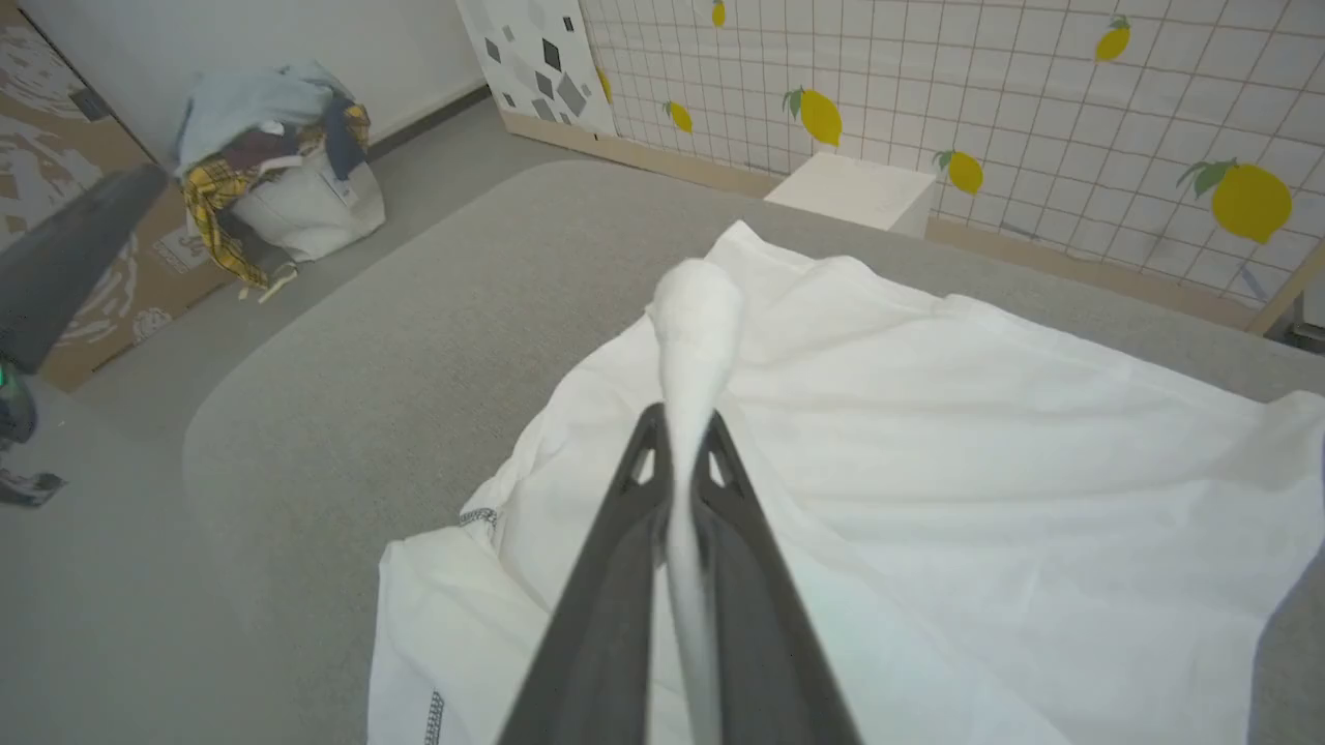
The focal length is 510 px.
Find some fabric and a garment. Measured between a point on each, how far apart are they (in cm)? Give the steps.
Fabric: at (1047, 508), depth ≈ 23.5 cm
Garment: at (236, 99), depth ≈ 122.1 cm
Difference across the image ≈ 143.8 cm
Depth difference = 122.1 - 23.5 = 98.6 cm
Straight-line distance = √(difference across the image² + depth difference²) = √(143.8² + 98.6²) = 174.4 cm
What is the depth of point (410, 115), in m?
1.877
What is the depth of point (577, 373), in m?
0.353
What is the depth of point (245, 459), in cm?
38.1
